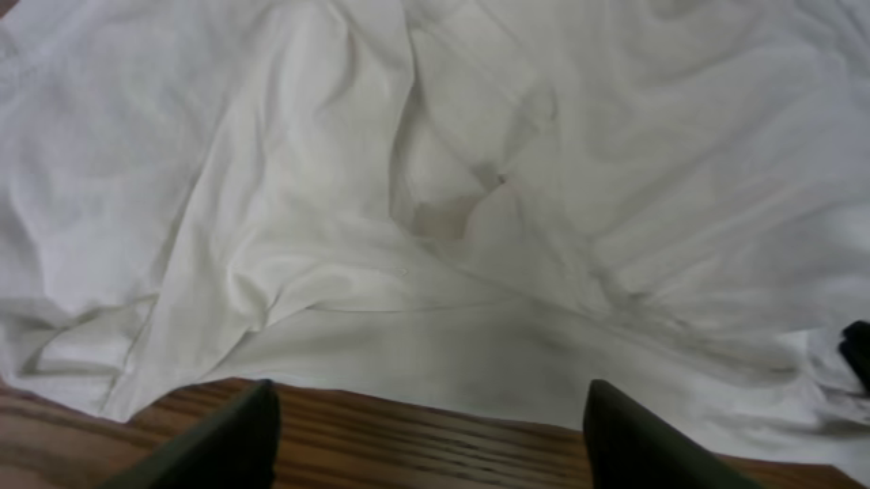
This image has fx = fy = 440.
<question>How far across, left or right, is the white fabric at pixel 457,204 from the jaws?</question>
<answer>10 millimetres right.</answer>
<question>How much further along its pointing direction must the tool tip go to reach the level of the white fabric at pixel 457,204?</question>
<answer>About 122 millimetres.</answer>
